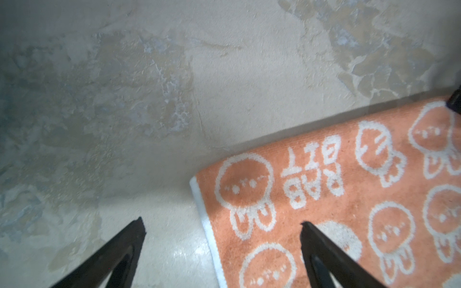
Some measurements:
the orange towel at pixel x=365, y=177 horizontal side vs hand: right
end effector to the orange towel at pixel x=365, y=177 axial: 54 mm
